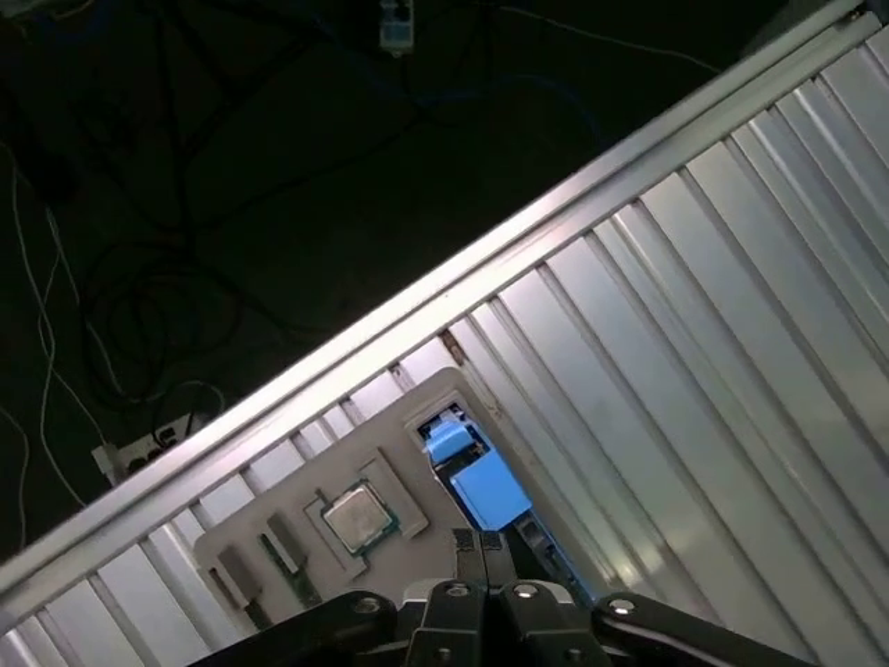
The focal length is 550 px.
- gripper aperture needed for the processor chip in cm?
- The width of the processor chip is 3 cm.
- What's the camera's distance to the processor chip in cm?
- Relative to the camera, the processor chip sits at a depth of 34 cm.
